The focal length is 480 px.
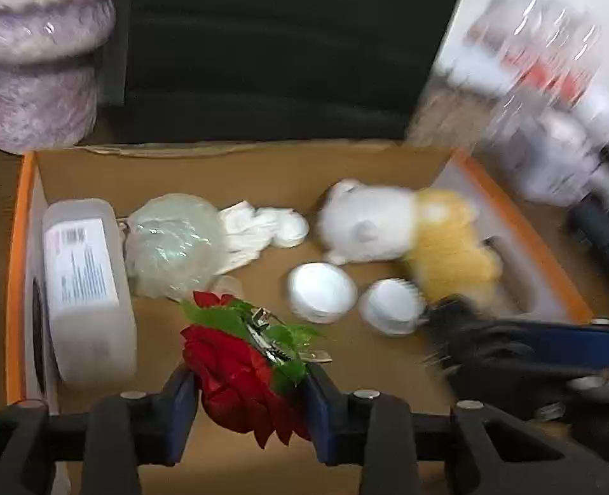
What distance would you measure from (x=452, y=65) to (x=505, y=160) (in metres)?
0.204

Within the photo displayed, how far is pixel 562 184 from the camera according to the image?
0.516 meters

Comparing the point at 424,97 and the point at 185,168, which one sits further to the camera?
the point at 424,97

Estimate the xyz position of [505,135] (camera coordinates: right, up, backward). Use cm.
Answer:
(25.6, 14.1, -55.2)

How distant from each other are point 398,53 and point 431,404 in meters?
0.274

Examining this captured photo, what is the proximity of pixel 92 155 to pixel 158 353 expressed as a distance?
12.8 cm

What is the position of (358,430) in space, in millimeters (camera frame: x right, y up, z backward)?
(13, -40, -100)

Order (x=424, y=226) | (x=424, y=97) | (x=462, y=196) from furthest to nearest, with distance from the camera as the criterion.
(x=424, y=97) > (x=462, y=196) > (x=424, y=226)

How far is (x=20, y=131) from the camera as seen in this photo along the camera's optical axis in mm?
327

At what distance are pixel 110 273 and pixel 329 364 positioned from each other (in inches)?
5.58

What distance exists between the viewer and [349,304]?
31.1cm

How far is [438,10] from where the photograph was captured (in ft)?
1.119

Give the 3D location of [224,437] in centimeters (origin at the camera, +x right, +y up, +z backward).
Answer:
(-4.0, -10.0, -23.2)

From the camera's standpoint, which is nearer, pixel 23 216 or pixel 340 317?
pixel 23 216

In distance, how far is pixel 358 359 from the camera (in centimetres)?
29.2

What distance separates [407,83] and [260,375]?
1.095 ft

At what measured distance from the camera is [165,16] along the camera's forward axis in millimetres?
302

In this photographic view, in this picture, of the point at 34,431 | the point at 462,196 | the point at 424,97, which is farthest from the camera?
the point at 424,97

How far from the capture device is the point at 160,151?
11.31 inches

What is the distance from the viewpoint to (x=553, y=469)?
2.59 inches

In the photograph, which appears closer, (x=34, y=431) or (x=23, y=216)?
(x=34, y=431)

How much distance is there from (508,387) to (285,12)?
0.966 feet

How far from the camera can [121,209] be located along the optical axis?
0.301 m
